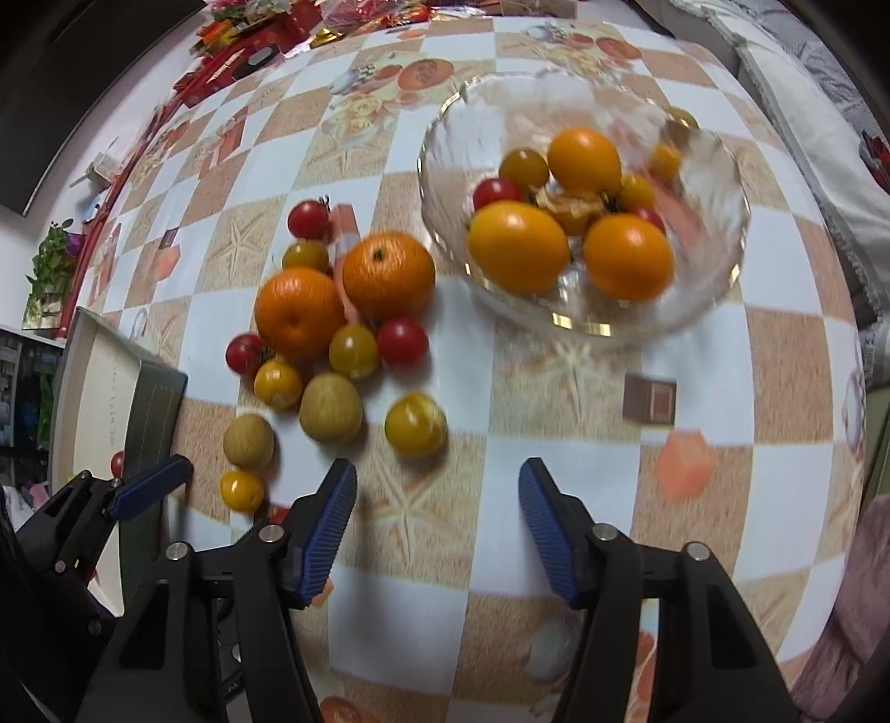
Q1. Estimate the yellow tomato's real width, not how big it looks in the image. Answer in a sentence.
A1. I'd estimate 2.2 cm.

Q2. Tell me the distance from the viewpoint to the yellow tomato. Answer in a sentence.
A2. I'd say 11.8 cm.

